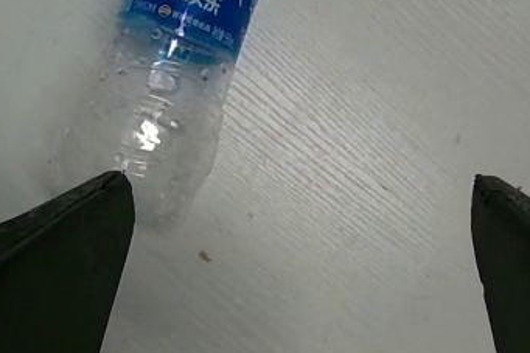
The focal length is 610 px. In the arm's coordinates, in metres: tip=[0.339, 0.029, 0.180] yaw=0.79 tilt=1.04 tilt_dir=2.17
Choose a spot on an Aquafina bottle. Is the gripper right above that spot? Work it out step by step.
Aquafina bottle: at (190, 5)
Spot straight below the gripper: (211, 191)
Gap right in the image ≈ -0.018 m
Gap up in the image ≈ 0.076 m
Image right, in the arm's axes = (cos(yaw), sin(yaw)) = (cos(0.79), sin(0.79)) = (0.704, 0.710)
Image up, in the arm's axes = (-sin(yaw), cos(yaw)) = (-0.710, 0.704)
Move = gap right × image right + gap up × image up = -0.018 × (0.704, 0.710) + 0.076 × (-0.710, 0.704) = (-0.067, 0.041) m
Goal = tip + move = (0.339, 0.029) + (-0.067, 0.041) = (0.272, 0.070) m
Length of the move = √((-0.067)² + 0.041²) = 0.079 m
Lined up (within 0.02 m)? 0.079 ≥ 0.02, so no
